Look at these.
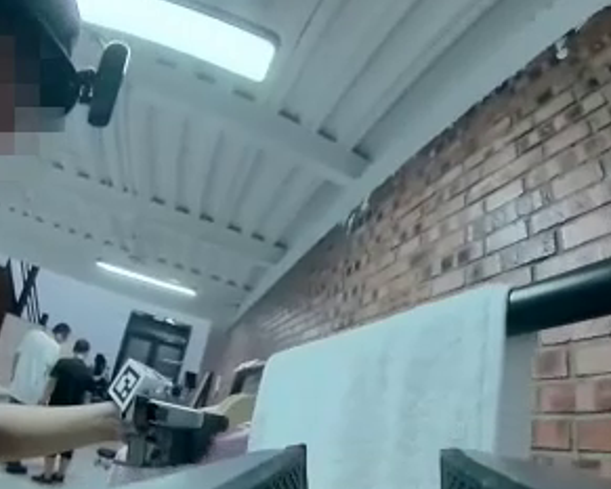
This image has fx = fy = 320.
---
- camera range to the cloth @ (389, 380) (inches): 7.6
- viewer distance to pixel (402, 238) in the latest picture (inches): 41.8
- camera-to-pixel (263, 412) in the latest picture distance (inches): 16.4
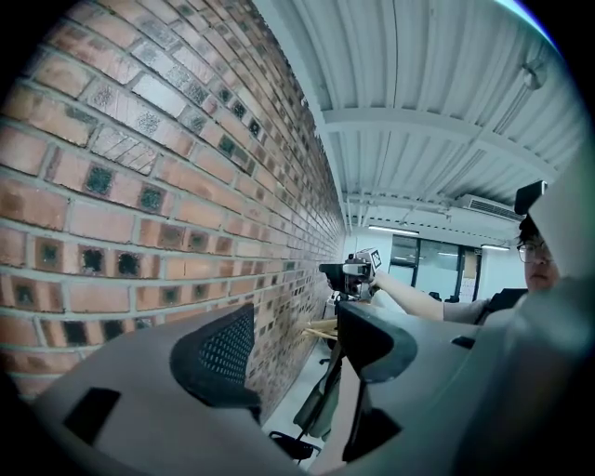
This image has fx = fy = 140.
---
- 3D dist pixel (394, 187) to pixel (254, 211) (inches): 97.3
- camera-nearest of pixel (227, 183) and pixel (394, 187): pixel (227, 183)
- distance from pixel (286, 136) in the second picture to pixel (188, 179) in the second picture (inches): 18.0
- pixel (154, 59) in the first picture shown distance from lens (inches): 61.9
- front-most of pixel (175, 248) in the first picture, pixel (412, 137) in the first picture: pixel (412, 137) in the first picture
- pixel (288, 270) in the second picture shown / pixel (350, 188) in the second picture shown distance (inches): 88.4
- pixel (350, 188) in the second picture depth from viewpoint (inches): 94.6
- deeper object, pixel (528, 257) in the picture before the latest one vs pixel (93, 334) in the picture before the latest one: pixel (93, 334) in the picture before the latest one
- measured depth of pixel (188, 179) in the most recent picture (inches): 9.1
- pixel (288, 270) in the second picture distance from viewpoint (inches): 28.5
